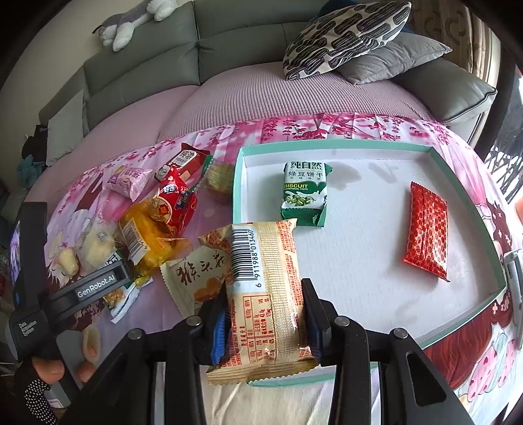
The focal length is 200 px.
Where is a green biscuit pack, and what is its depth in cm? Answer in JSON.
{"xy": [303, 193], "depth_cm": 17.6}
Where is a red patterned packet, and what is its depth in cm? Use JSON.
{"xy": [427, 232], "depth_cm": 15.7}
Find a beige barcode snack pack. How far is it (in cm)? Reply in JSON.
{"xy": [261, 288], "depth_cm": 9.0}
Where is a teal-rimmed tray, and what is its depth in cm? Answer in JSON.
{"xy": [236, 182], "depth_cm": 19.2}
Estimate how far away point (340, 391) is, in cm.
4.2
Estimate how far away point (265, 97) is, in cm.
37.9
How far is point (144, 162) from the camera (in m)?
0.32
